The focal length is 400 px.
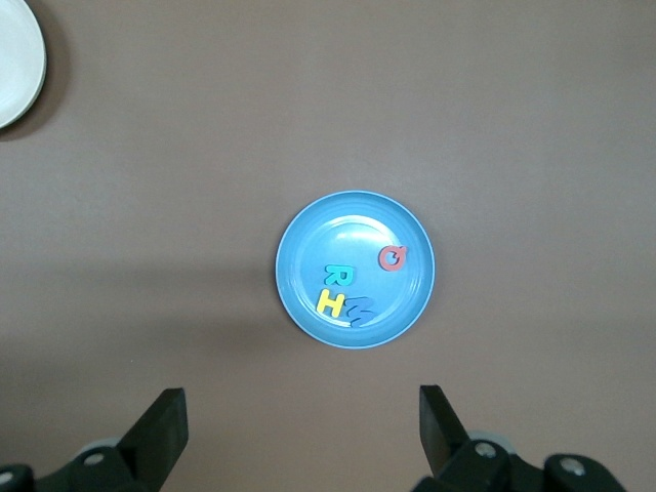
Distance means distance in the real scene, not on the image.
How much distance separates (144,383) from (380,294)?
33.1cm

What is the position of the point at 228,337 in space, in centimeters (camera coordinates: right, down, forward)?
(-13.3, 11.7, 51.6)

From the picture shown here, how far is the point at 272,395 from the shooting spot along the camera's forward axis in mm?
520

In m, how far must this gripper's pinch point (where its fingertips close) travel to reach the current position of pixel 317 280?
0.344

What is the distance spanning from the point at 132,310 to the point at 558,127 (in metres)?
0.601

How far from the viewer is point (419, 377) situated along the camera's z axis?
523 millimetres

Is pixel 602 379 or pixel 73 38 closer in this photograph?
pixel 73 38

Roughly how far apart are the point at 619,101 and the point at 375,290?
401 millimetres

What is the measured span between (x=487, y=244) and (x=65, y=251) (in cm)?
54.7

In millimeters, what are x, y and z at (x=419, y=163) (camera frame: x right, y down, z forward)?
(115, -108, 510)

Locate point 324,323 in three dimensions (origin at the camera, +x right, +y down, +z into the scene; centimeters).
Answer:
(-0.7, 9.6, 50.6)

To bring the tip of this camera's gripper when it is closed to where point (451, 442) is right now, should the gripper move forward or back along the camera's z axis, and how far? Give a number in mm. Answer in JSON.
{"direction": "back", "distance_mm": 51}

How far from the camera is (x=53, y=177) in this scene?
1.648ft

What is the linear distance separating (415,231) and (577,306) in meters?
0.244

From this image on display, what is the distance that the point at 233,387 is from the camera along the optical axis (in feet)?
1.702

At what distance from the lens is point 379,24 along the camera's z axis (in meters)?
0.500

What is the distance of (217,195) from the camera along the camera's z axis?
0.507 metres

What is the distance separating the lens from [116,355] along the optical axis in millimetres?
514

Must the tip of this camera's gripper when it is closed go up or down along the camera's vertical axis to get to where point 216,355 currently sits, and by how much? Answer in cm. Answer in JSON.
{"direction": "down", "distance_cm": 8.1}

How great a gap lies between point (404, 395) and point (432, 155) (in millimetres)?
316

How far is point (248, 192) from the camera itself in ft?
1.666

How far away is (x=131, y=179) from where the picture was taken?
504mm

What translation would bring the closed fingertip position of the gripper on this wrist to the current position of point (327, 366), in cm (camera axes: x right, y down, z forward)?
(0.7, 9.6, 35.6)
